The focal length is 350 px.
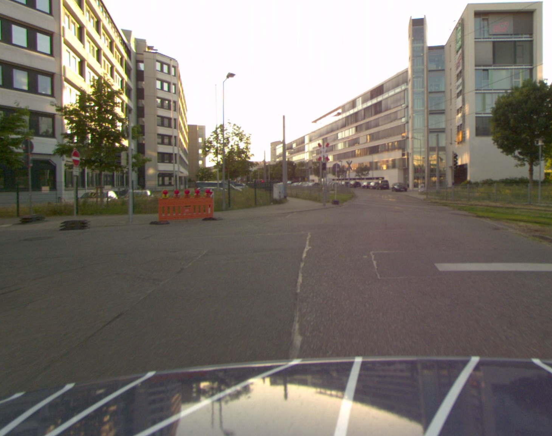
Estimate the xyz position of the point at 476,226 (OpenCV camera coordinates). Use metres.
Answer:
(7.03, 0.35, 10.91)

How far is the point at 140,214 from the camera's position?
19.4m

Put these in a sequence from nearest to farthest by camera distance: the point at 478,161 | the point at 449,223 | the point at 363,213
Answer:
the point at 449,223
the point at 363,213
the point at 478,161

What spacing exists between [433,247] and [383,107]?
7316cm

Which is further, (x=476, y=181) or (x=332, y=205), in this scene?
(x=476, y=181)

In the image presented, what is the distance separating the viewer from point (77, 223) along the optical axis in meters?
17.7

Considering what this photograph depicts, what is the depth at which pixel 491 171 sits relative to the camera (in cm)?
3906

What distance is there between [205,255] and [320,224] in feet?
18.0

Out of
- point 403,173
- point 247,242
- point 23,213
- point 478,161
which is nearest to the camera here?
point 247,242

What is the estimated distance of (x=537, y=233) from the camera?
845cm

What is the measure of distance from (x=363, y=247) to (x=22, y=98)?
30208 mm

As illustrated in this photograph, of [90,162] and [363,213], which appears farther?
[90,162]

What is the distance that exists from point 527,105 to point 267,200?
79.1 ft

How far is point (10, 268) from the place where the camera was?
903cm

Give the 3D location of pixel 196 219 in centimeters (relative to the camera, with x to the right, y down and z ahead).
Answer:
(-314, -1, 1615)

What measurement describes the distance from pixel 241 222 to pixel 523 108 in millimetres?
27163

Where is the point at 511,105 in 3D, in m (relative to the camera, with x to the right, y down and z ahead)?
(21.69, -10.28, 26.99)

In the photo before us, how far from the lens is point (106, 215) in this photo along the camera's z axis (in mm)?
19908

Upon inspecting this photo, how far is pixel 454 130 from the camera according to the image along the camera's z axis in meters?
46.6

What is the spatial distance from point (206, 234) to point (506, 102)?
3002cm

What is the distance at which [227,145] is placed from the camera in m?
23.2

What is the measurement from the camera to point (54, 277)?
7.86 m

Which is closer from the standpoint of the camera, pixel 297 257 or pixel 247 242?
pixel 297 257
